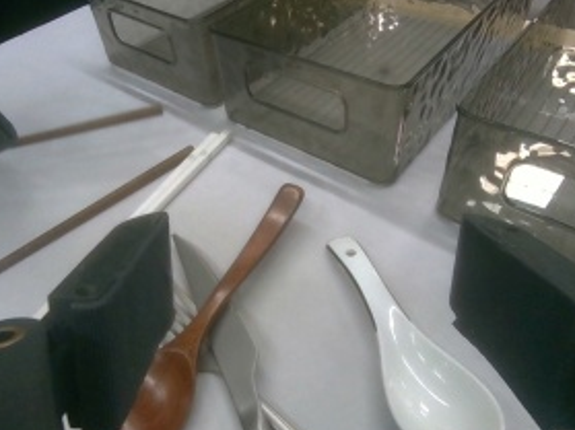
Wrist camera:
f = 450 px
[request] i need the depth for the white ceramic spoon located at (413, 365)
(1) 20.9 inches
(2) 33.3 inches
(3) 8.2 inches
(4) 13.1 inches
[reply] 3
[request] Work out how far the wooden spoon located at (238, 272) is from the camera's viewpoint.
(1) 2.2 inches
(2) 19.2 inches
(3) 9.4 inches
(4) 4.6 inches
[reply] 3
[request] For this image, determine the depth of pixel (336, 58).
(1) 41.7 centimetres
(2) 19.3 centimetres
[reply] 1
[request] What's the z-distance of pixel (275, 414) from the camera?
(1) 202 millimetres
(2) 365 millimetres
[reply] 1
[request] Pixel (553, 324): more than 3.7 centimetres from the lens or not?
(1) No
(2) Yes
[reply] 2
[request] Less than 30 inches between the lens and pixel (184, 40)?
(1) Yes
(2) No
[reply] 1
